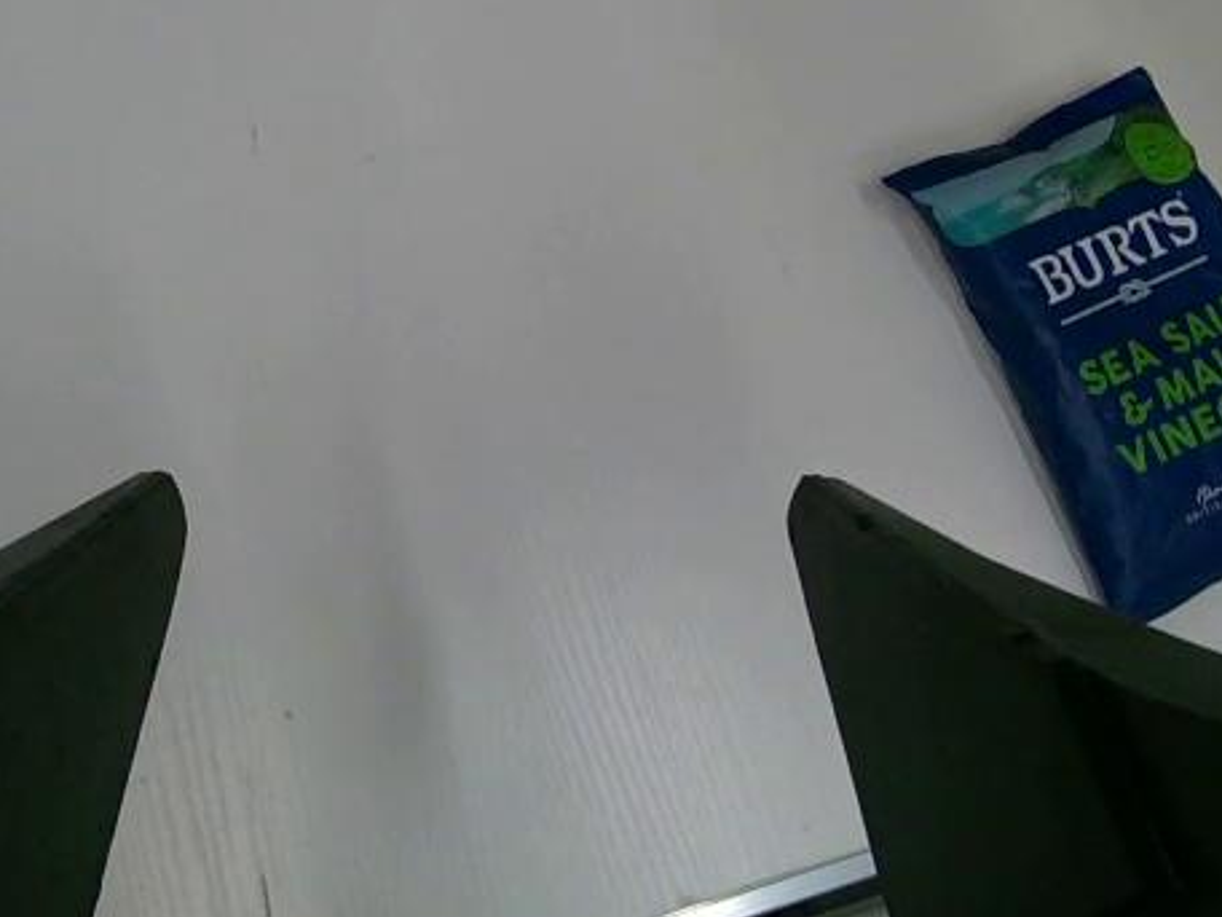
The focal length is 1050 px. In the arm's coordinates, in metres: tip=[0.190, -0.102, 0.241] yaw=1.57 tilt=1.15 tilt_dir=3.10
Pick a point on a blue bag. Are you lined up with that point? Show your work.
Blue bag: pixel (1196, 438)
Going straight down, the gripper lands at: (440, 605)
Error right in the image ≈ 0.282 m
Error up in the image ≈ 0.064 m
Image right, in the arm's axes = (cos(yaw), sin(yaw)) = (cos(1.57), sin(1.57)) = (0.001, 1.000)
Image up, in the arm's axes = (-sin(yaw), cos(yaw)) = (-1.000, 0.001)
Move = error right * image right + error up * image up = 0.282 * (0.001, 1.000) + 0.064 * (-1.000, 0.001) = (-0.064, 0.282) m
Target = tip + move = (0.190, -0.102) + (-0.064, 0.282) = (0.126, 0.180) m
Distance to move = sqrt((-0.064)^2 + 0.282^2) = 0.289 m
Lined up (within 0.02 m)? 0.289 >= 0.02, so no
